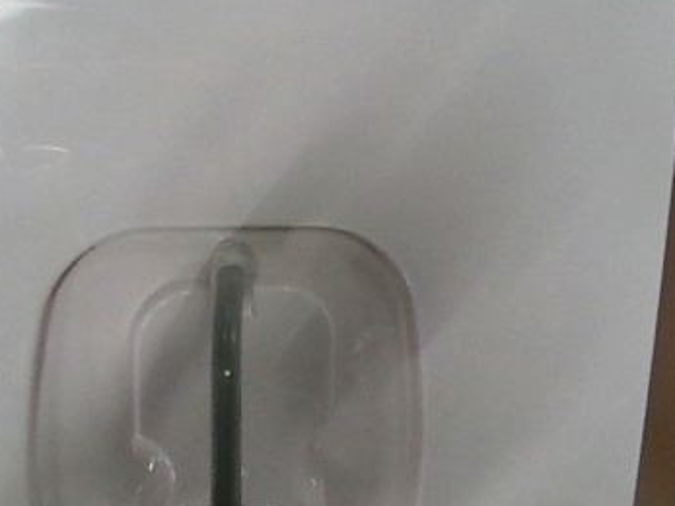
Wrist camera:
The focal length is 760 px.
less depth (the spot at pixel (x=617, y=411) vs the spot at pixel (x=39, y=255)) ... the spot at pixel (x=39, y=255)
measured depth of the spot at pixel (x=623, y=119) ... 19 cm
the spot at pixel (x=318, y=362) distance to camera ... 20 cm
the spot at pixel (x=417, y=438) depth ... 21 cm
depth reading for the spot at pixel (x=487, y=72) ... 19 cm
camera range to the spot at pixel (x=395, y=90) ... 18 cm
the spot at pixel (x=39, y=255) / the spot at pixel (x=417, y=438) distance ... 11 cm
